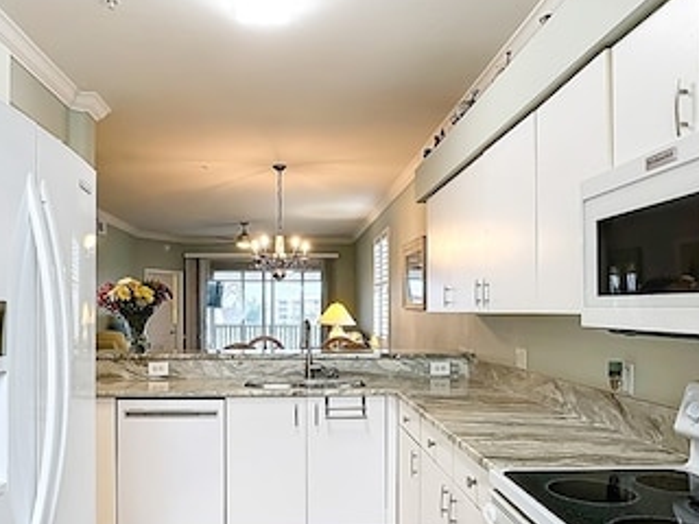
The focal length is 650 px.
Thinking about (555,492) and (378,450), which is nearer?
(555,492)

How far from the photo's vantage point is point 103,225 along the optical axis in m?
7.59

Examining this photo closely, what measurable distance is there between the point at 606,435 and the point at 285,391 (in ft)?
6.25

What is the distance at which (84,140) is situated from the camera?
13.1 feet

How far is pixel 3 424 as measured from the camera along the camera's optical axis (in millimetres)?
1243

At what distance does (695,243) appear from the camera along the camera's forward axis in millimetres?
1303

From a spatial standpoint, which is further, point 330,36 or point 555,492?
point 330,36

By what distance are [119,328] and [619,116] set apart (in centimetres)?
553

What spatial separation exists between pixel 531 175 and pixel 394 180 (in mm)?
4305

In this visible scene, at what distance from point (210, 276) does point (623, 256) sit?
10221mm

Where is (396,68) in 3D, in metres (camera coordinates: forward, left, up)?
(3.57, -0.25, 1.03)

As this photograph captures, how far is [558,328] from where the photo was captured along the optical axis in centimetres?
289

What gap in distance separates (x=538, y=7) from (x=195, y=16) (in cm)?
147

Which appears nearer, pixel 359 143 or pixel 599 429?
pixel 599 429

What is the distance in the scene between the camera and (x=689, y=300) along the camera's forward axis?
1307 mm

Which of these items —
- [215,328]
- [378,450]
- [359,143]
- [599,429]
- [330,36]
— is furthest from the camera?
[215,328]

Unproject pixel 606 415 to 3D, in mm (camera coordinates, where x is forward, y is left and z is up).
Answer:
(2382, -940, -569)

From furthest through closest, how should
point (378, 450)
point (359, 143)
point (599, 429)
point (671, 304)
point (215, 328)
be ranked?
point (215, 328) → point (359, 143) → point (378, 450) → point (599, 429) → point (671, 304)

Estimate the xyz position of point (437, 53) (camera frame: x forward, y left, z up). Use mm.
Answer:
(3350, -442, 1038)

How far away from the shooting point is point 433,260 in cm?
393

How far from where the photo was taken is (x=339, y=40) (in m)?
3.18

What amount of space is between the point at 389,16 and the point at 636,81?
153 cm

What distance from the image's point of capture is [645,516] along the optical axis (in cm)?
136
